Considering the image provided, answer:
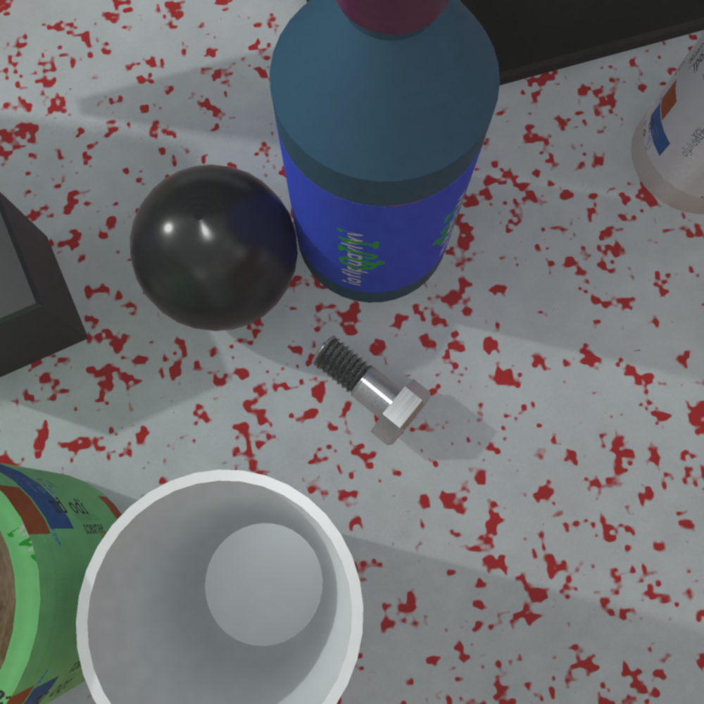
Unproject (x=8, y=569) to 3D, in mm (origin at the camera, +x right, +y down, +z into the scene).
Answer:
(-90, 57, 193)

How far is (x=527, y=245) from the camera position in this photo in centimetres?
33.6

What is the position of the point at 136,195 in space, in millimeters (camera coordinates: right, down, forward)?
(-100, -72, 341)

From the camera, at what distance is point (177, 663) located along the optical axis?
23.9 cm

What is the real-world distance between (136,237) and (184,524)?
110 mm

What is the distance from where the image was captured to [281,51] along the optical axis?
0.216m

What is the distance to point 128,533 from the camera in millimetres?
207

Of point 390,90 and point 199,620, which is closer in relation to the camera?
point 390,90

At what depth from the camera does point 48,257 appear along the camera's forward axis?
0.319 m

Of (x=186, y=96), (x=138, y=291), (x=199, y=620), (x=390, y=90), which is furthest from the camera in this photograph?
(x=186, y=96)

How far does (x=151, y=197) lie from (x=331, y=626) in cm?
16.8

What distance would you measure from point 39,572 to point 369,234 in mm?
145

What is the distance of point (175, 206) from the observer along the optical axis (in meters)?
0.269

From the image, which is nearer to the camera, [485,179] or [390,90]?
[390,90]

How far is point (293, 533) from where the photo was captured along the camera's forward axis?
30.3cm

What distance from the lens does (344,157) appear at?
0.687 ft
